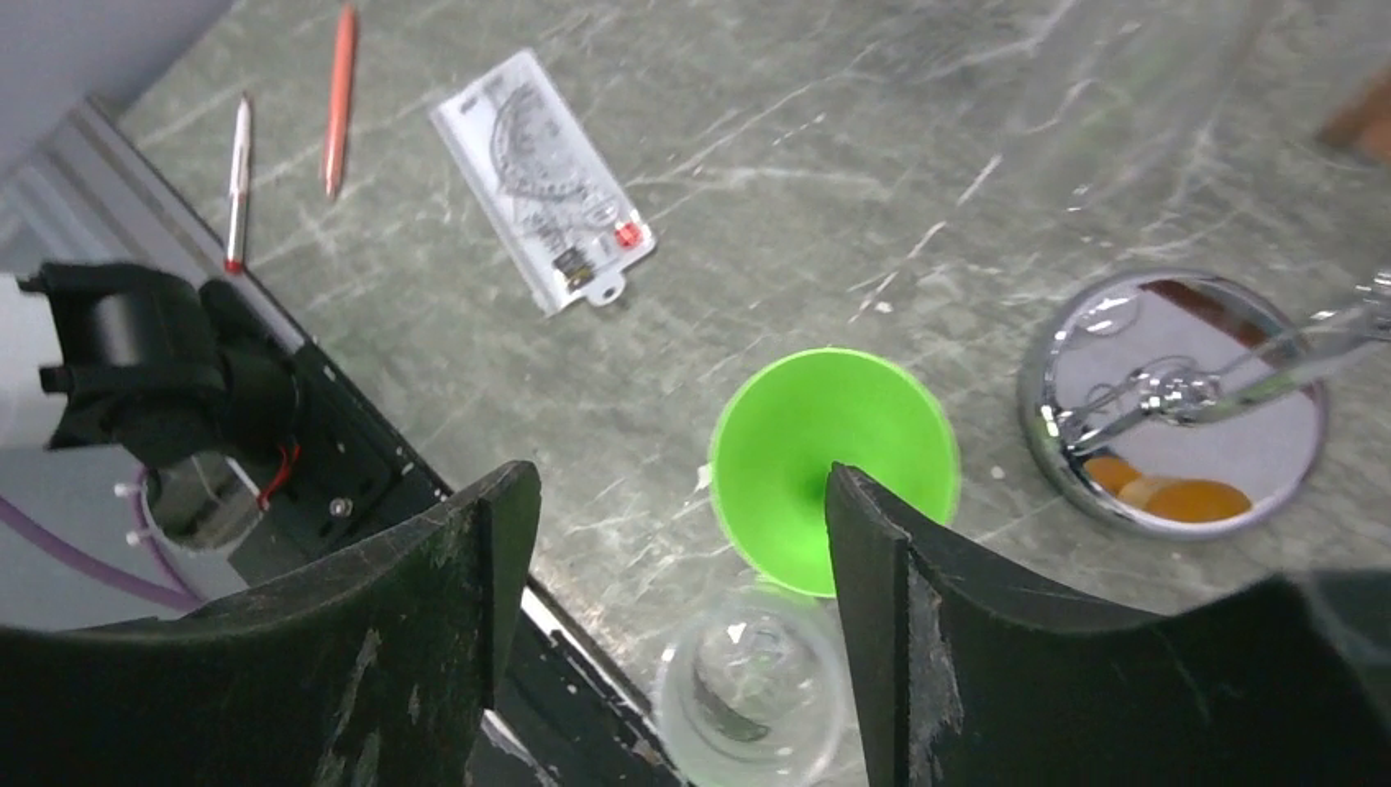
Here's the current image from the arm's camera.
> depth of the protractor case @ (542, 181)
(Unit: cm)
45.8
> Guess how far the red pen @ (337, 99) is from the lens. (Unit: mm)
490
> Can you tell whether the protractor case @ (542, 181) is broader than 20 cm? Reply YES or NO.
NO
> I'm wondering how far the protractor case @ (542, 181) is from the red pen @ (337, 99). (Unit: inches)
6.6
